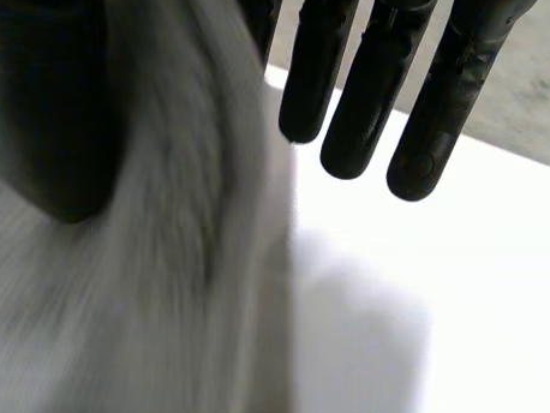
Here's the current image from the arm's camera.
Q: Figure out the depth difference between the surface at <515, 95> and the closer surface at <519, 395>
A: 0.25 m
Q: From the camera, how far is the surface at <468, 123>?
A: 0.55 m
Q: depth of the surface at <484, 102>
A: 0.54 m
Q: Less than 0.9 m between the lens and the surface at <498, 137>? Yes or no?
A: yes
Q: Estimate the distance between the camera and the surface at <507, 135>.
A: 0.54 m
